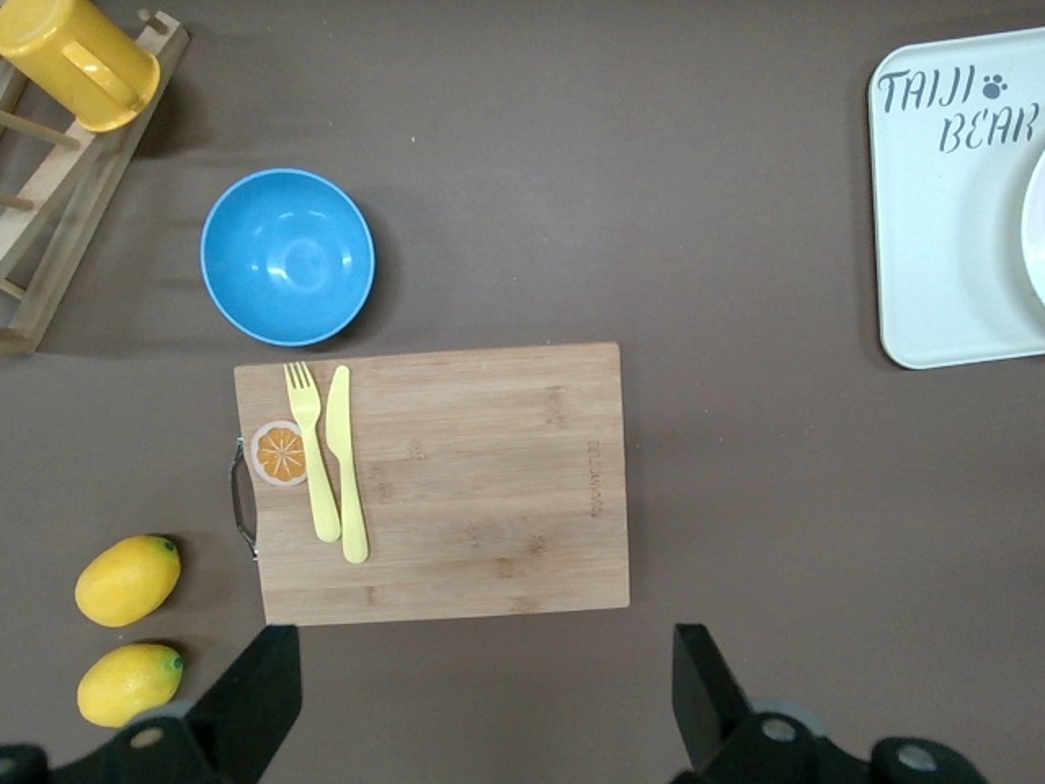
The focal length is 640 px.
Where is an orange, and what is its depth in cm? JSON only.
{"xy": [278, 448], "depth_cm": 54.3}
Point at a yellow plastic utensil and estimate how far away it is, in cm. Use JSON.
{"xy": [302, 392], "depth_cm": 53.6}
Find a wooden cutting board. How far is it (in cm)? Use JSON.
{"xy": [492, 449], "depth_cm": 54.6}
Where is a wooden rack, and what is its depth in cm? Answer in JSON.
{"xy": [71, 188], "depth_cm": 47.5}
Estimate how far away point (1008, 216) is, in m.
0.54
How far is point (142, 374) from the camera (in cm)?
55.1
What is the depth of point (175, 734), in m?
0.10
